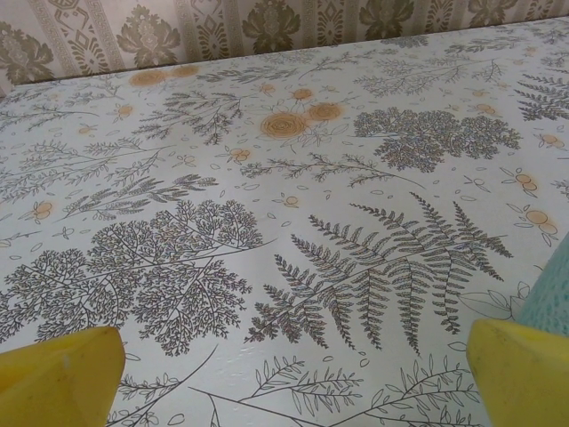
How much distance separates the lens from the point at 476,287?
0.610 feet

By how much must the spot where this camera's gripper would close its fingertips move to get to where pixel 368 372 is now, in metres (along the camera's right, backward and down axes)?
(0.036, -0.065, 0.039)

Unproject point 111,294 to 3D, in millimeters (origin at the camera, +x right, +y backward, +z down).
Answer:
(-99, -193, 45)

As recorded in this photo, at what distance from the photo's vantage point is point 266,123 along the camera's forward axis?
30.5cm

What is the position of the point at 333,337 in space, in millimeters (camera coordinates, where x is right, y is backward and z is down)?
(23, -171, 61)

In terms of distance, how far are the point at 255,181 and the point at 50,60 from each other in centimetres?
31.0

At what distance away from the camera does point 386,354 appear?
164mm

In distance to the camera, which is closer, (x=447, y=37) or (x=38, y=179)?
(x=38, y=179)

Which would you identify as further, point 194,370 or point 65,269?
point 65,269

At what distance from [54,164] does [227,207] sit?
0.521 ft

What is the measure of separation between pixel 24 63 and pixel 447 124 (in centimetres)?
44.4

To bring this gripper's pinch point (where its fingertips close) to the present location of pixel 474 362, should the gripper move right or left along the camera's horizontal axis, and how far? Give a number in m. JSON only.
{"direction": "right", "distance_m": 0.048}

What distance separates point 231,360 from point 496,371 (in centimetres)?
11.8

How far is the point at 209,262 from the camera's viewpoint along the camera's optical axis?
0.673ft

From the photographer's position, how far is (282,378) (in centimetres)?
15.9

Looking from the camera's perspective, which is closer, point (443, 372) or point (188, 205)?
point (443, 372)

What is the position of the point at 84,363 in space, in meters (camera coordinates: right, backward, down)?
(-0.047, -0.079, 0.034)

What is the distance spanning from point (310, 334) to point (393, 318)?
0.142 feet

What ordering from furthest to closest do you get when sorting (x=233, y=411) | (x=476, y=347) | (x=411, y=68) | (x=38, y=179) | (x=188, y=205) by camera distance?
(x=411, y=68), (x=38, y=179), (x=188, y=205), (x=233, y=411), (x=476, y=347)

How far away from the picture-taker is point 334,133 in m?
0.29

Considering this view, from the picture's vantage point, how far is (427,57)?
1.252ft

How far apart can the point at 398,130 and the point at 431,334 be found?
0.579ft

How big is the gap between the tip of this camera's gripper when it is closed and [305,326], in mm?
85

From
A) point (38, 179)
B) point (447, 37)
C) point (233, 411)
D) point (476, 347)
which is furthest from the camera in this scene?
point (447, 37)

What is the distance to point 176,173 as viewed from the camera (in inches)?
10.38

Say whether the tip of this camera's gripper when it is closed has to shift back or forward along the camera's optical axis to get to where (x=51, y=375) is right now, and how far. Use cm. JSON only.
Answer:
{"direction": "back", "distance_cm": 2.5}

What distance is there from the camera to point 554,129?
0.28 metres
